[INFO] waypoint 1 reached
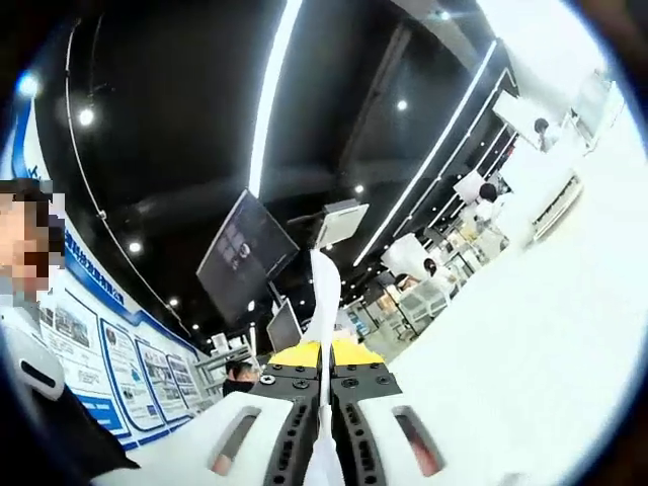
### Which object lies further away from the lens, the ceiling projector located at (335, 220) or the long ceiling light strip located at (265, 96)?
ceiling projector

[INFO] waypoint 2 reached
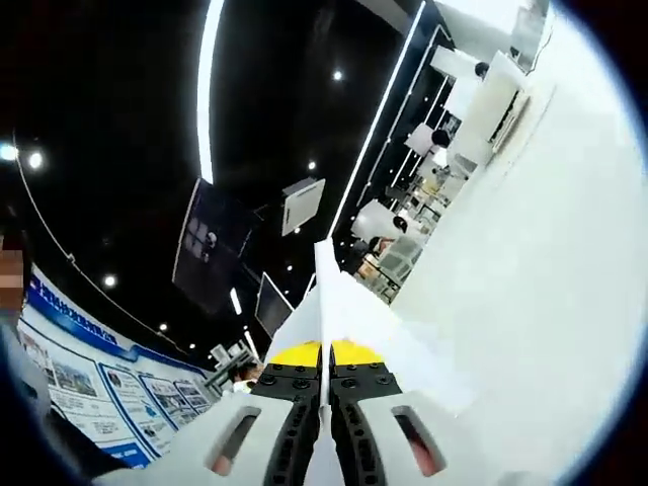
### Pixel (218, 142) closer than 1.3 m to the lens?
Nope

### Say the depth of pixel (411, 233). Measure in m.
3.02

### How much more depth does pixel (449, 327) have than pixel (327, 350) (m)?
0.09

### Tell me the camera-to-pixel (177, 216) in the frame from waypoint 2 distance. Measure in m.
2.13

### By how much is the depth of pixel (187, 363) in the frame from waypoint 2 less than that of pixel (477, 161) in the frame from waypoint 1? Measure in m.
1.08

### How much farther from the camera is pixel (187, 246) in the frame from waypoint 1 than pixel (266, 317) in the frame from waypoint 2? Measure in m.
1.72

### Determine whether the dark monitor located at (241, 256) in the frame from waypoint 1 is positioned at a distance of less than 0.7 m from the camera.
Nope

